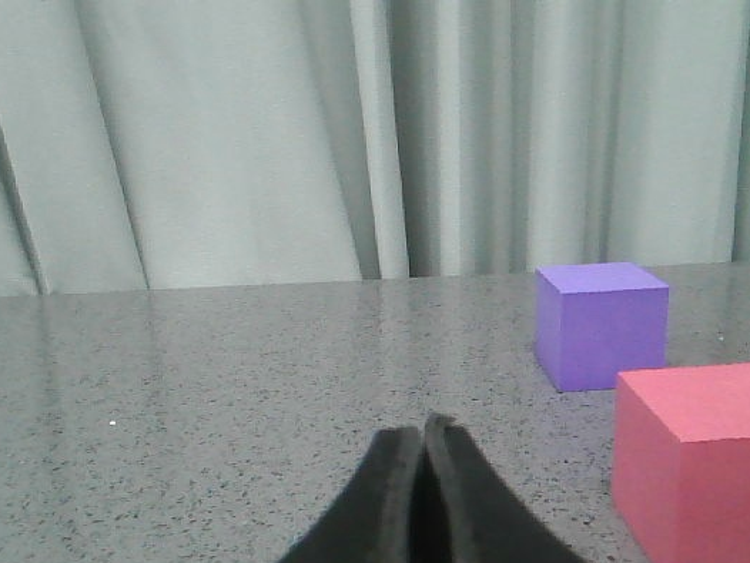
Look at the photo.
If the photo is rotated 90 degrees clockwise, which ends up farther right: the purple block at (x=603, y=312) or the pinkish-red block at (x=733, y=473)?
the purple block
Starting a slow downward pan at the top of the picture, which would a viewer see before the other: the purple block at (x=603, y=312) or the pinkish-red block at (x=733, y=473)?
the purple block
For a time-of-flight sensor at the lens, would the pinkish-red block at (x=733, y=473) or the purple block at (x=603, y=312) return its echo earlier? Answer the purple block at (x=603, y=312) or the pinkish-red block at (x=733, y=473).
the pinkish-red block
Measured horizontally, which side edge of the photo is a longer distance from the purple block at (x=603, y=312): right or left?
left
